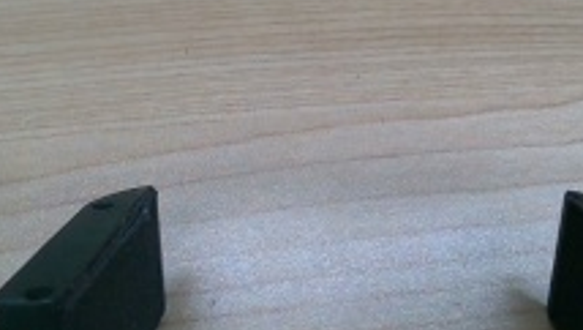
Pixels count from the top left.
hey which is further back, the spot at [194, 4] or the spot at [251, 211]
The spot at [194, 4], by depth.

The spot at [483, 47] from the tabletop at [271, 34], distance, in cm? Roughly is fine.
Straight line: 5 cm.

distance from camera to the spot at [483, 47], in cm? Roughly is fine.
Approximately 14 cm.

Between the spot at [194, 4] and the spot at [382, 205], what's the distance, in cm? Roughly is fine.
About 7 cm apart.

Distance of the spot at [72, 61] relative to the spot at [251, 211], in cm? Roughly is fine.
It comes to 6 cm.

How far away from the viewer does the tabletop at [271, 34] sit, in cm? Roughly is fine.
The depth is 14 cm.

How far is the spot at [64, 64] from where the picture was taken, in cm? Roughly is fine.
The spot at [64, 64] sits about 13 cm away.

